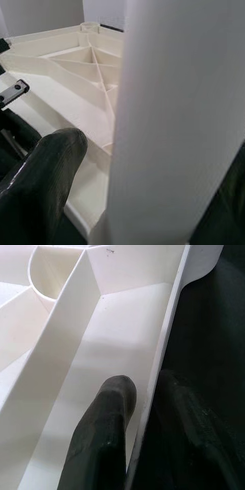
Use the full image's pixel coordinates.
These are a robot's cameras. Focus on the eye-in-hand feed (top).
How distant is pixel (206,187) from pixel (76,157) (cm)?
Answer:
4.7 cm.
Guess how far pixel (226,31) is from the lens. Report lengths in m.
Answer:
0.044 m.
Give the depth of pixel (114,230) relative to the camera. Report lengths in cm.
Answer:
7.3 cm.
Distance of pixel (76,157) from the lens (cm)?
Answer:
7.9 cm.
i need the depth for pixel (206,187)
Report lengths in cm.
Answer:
6.4 cm.
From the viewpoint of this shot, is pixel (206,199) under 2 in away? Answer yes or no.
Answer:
No.
